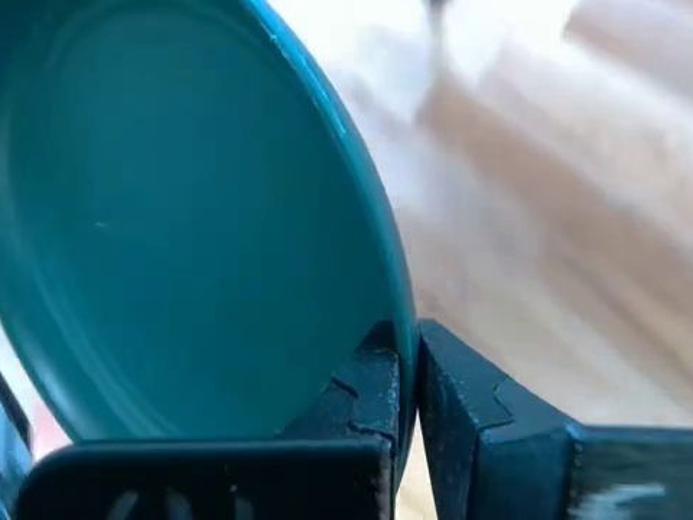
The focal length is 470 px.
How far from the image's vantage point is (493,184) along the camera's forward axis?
0.286 m

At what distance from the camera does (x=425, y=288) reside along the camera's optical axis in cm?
30.2

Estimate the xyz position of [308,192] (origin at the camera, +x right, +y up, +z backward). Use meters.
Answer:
(-0.009, 0.017, -0.117)

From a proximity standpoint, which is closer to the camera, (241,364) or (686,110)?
(241,364)

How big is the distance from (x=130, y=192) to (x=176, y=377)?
0.065 m

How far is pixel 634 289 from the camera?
250 millimetres

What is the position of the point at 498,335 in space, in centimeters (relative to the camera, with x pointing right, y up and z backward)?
(9.3, -4.6, -28.1)

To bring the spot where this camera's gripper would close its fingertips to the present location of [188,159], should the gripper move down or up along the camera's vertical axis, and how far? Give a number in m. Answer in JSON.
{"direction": "up", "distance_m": 0.048}

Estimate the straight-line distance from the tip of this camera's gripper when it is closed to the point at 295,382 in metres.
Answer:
0.043

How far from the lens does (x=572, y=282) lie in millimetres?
264

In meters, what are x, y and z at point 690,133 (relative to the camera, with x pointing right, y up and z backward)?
(0.184, 0.067, -0.241)

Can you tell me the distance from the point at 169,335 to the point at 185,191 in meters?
0.052

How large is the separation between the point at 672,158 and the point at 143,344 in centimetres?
27.3

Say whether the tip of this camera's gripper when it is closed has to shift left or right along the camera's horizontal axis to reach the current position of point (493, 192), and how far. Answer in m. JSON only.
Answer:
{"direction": "right", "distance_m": 0.076}

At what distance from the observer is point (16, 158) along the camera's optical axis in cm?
17.1

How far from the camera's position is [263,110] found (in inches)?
4.62

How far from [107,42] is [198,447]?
0.141 metres

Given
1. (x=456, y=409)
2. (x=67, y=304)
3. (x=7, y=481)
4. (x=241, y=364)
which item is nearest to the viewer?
(x=456, y=409)

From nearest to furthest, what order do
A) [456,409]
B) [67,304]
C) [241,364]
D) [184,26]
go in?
1. [456,409]
2. [184,26]
3. [241,364]
4. [67,304]

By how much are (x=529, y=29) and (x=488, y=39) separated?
0.024 meters

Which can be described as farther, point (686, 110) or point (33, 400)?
point (33, 400)

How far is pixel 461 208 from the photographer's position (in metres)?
0.294

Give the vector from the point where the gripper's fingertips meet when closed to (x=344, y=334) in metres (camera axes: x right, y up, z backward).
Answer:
(-0.015, -0.001, -0.013)

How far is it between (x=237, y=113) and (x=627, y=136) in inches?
9.03

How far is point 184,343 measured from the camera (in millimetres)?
160

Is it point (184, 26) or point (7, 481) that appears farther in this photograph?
point (7, 481)

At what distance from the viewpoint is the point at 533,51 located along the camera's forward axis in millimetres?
278
